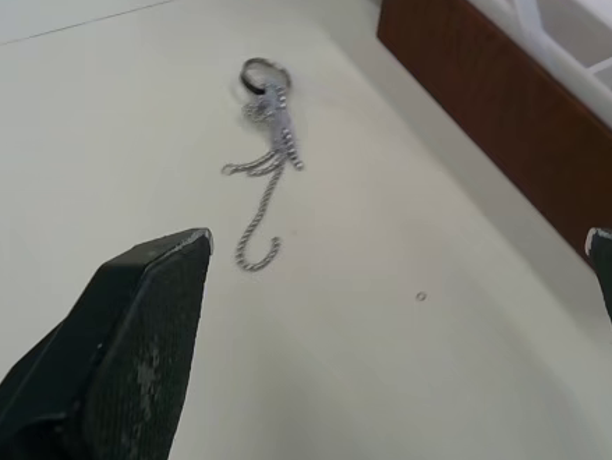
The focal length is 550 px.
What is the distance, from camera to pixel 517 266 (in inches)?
7.84

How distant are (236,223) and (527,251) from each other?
11.0cm

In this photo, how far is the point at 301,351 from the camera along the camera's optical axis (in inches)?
7.12

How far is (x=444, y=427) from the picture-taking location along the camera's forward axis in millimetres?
168

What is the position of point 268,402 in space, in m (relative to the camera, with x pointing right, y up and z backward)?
(-0.011, -0.052, -0.172)

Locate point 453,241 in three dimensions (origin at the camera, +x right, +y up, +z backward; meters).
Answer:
(0.056, -0.005, -0.205)

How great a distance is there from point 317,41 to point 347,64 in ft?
0.072

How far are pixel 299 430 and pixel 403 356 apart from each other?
0.132 ft

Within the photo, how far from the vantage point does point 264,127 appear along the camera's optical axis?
0.233 m

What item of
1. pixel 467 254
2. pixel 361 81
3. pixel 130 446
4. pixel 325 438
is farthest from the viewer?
pixel 361 81

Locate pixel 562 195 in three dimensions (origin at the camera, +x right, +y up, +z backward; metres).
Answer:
(0.095, 0.012, -0.196)

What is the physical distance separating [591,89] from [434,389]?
0.357ft

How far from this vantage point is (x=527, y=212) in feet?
0.694

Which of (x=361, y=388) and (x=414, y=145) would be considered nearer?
(x=361, y=388)

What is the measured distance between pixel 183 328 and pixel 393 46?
0.668ft

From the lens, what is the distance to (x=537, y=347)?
18.2 cm

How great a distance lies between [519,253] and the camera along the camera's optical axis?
0.664 ft

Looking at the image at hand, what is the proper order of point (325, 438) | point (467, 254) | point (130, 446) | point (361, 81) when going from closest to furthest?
point (130, 446) < point (325, 438) < point (467, 254) < point (361, 81)

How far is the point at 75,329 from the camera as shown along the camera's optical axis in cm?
6.7

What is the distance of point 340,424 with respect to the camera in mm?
168

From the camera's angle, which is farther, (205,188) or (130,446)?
(205,188)
